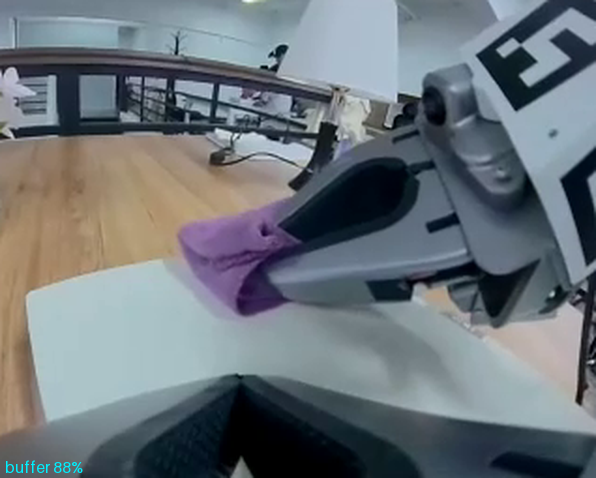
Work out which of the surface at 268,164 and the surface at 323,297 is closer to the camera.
surface at 323,297
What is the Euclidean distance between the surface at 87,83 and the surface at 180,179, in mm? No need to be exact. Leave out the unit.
5633
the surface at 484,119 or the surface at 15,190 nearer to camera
surface at 484,119
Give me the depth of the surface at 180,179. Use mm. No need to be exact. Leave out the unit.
469
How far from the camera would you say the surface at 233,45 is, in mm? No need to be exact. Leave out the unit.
4934
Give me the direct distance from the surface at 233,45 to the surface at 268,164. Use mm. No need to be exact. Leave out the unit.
5755
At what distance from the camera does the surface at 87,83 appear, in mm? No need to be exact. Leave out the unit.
3852
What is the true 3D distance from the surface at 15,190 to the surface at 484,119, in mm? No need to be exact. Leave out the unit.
530
